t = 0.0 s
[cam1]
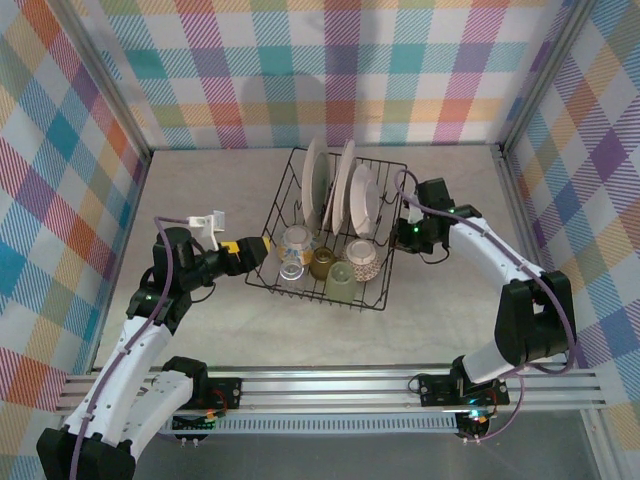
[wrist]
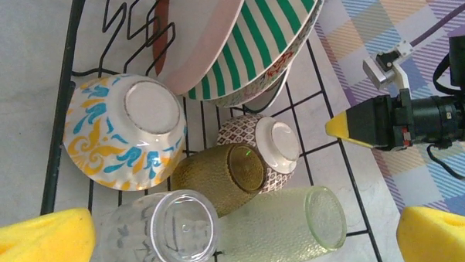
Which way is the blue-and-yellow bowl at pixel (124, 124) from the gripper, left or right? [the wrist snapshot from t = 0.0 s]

left

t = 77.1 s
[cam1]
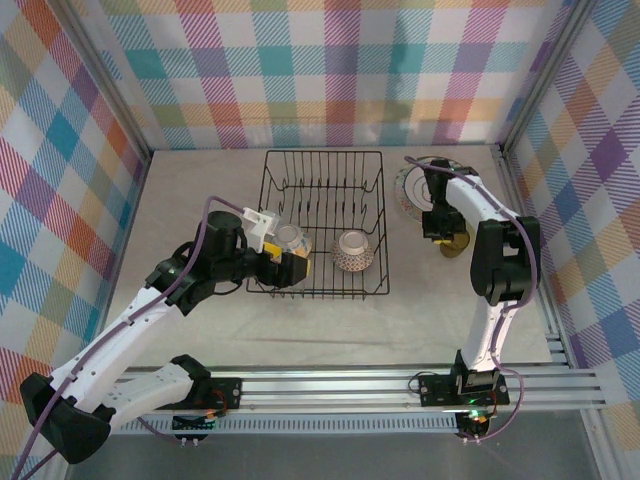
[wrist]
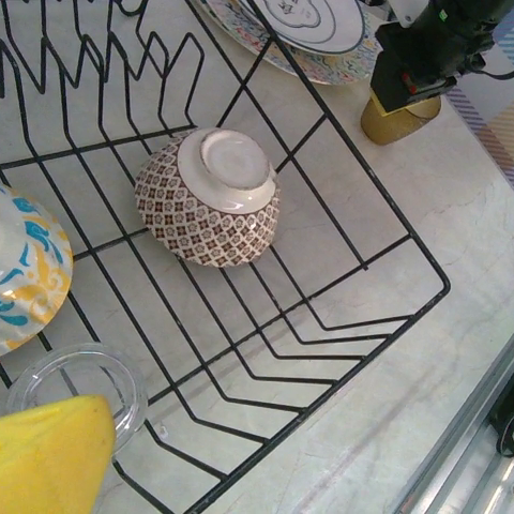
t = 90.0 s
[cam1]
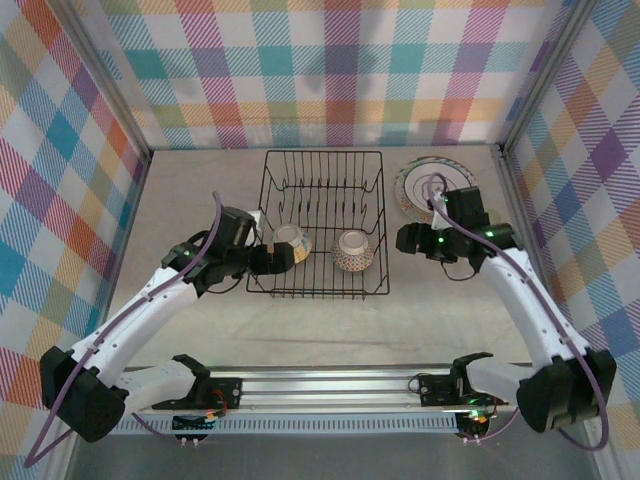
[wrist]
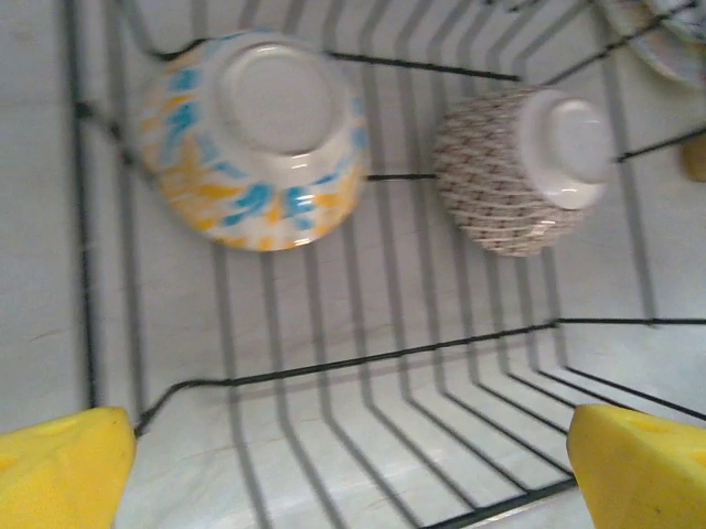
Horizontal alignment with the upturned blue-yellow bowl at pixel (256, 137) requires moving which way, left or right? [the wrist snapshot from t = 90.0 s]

left

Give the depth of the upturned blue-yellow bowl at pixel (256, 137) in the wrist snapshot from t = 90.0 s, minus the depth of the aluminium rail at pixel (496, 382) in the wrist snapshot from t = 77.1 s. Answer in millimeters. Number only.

-278

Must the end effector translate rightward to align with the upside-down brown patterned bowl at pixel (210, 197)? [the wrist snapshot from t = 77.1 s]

no

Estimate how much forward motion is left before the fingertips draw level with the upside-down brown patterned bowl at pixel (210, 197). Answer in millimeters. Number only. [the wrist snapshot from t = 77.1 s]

210

